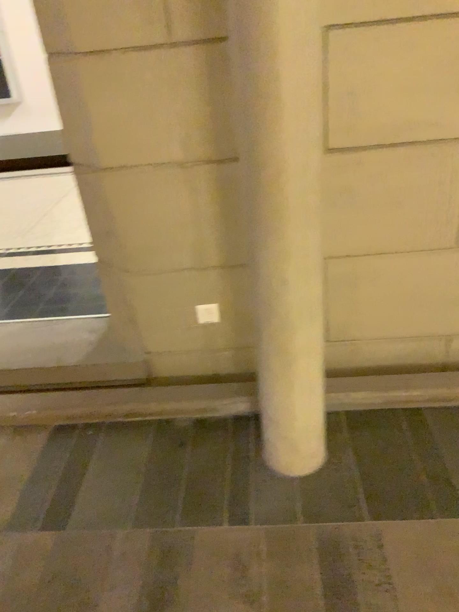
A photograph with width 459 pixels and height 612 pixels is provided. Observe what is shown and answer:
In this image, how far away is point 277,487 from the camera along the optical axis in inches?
66.0

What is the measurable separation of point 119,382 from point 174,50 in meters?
1.37

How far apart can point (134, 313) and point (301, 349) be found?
90cm

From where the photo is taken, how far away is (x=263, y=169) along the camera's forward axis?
4.14ft

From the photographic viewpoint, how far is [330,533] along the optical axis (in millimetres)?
1512

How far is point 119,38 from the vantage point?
1.62 meters

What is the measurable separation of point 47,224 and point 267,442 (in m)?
3.15

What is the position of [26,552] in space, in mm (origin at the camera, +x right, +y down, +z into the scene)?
(-623, 779, 1567)

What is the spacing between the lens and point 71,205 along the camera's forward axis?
181 inches

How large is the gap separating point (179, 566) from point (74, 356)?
44.7 inches

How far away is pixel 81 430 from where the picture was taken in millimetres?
2025

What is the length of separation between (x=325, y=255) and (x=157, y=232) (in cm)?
64

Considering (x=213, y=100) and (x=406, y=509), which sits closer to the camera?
(x=406, y=509)

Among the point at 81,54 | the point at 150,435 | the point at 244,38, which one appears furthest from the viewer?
the point at 150,435

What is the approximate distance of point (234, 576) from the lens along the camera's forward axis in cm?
143

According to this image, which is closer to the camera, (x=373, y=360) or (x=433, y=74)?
(x=433, y=74)

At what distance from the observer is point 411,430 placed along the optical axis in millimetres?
1841

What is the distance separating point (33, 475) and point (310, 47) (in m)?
1.65

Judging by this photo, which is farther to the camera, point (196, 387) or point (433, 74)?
point (196, 387)

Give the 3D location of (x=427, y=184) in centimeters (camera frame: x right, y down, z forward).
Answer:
(71, -41, 180)

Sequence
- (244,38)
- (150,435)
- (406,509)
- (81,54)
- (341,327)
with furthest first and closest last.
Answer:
(341,327), (150,435), (81,54), (406,509), (244,38)

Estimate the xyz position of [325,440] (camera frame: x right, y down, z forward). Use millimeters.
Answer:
(344, 500, 1808)

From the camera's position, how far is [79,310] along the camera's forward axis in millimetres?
2980
